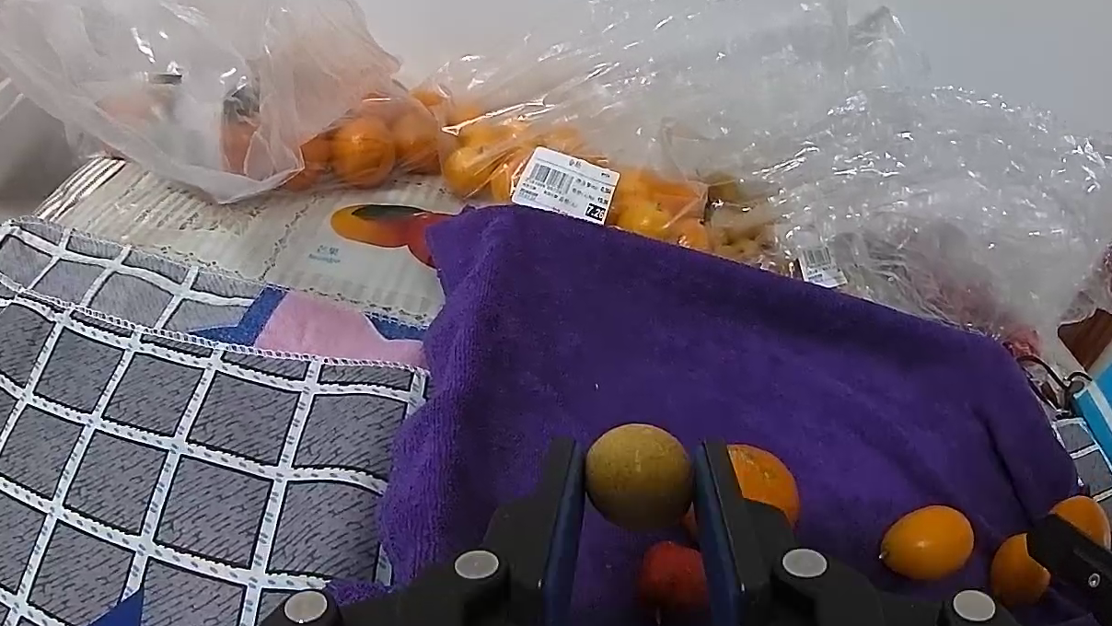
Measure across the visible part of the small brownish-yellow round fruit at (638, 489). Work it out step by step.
True size: about 2.2 cm
Edge pixels: (638, 424), (638, 531)
Size in the image = 531 - 424 = 107 px
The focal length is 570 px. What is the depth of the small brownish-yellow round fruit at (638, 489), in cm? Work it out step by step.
Depth = focal length * true size / size in the image = 570 * 2.2 / 107 = 11.7 cm
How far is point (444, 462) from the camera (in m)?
0.144
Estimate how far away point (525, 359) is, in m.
0.214
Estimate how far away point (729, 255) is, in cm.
32.0
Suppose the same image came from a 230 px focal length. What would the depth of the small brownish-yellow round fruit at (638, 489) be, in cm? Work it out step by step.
Depth = focal length * true size / size in the image = 230 * 2.2 / 107 = 4.7 cm
